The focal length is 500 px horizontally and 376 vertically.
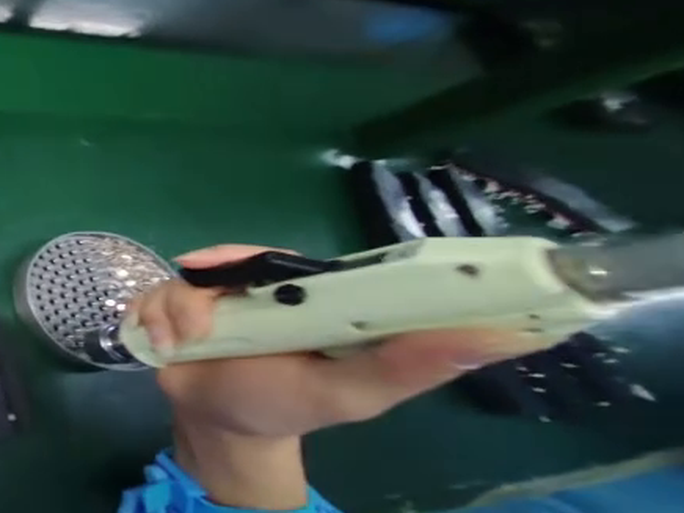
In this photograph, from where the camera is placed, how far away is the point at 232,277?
244 mm

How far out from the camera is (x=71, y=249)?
34.2cm

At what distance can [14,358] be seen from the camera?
278mm

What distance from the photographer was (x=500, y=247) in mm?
215

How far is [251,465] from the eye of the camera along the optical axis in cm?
26.8
